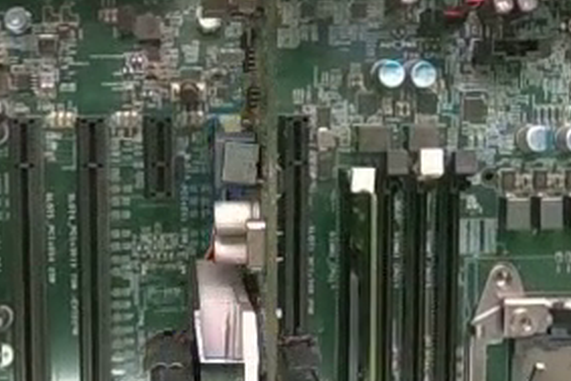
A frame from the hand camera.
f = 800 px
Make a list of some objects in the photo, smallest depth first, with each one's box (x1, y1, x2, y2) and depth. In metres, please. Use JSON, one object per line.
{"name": "black PCIe slot", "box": [277, 116, 310, 334], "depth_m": 0.237}
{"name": "black RAM slot", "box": [142, 116, 174, 201], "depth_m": 0.238}
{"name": "cylindrical capacitor", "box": [373, 59, 407, 91], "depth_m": 0.241}
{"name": "cylindrical capacitor", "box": [514, 124, 553, 154], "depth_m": 0.241}

